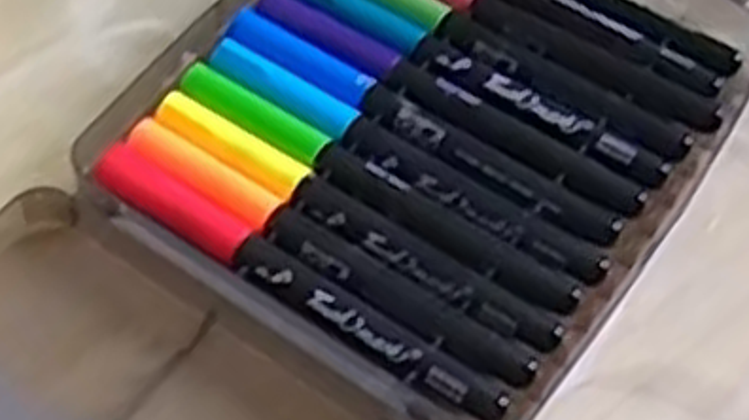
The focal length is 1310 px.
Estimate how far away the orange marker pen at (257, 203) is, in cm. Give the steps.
Opposite edges: (124, 138), (539, 356)
Physical size across the view ≈ 13.2 cm
Size in the image = √((539 - 124)² + (356 - 138)²) = 469 px
Depth = focal length · physical size / size in the image = 1310 · 13.2 / 469 = 36.9 cm
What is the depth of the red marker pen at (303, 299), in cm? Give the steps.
Opposite edges: (101, 156), (499, 419)
Physical size across the view ≈ 13.2 cm
Size in the image = √((499 - 101)² + (419 - 156)²) = 477 px
Depth = focal length · physical size / size in the image = 1310 · 13.2 / 477 = 36.3 cm
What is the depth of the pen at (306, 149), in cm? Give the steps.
Opposite edges: (182, 72), (577, 306)
Physical size across the view ≈ 13.4 cm
Size in the image = √((577 - 182)² + (306 - 72)²) = 459 px
Depth = focal length · physical size / size in the image = 1310 · 13.4 / 459 = 38.2 cm
